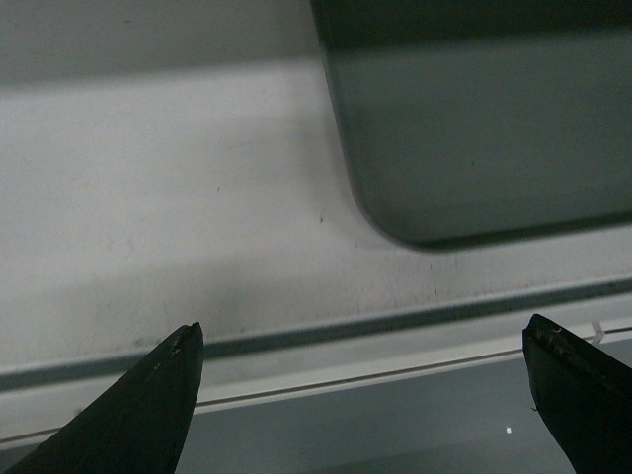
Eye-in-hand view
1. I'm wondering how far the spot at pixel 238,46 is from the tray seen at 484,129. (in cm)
12.3
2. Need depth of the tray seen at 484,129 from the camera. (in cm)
18.6
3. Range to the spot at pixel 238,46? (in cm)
19.0
